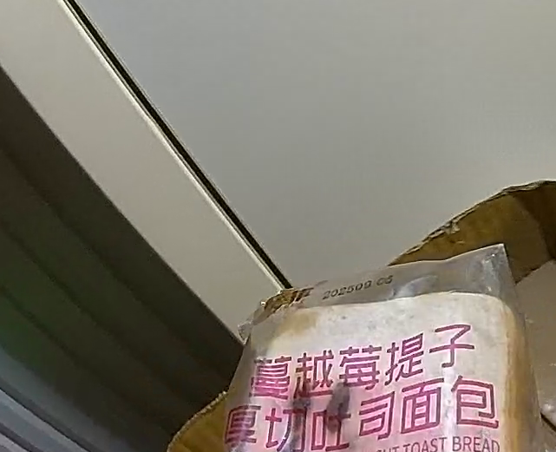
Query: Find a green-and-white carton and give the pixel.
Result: No green-and-white carton in view
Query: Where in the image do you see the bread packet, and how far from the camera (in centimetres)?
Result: (386,405), 12.2cm
